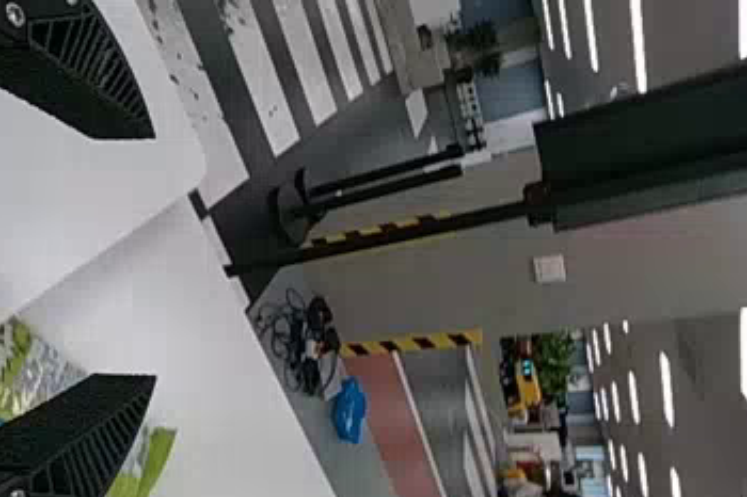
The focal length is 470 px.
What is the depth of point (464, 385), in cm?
646.8
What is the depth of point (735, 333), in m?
4.579
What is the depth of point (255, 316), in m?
2.035
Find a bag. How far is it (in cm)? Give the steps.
Location: (351, 402)
Edges: (350, 378), (350, 442)
Apparent size = 442 - 378 = 64 px
True size: about 33.2 cm
Distance = focal length * true size / apparent size = 470 * 33.2 / 64 = 243.8 cm
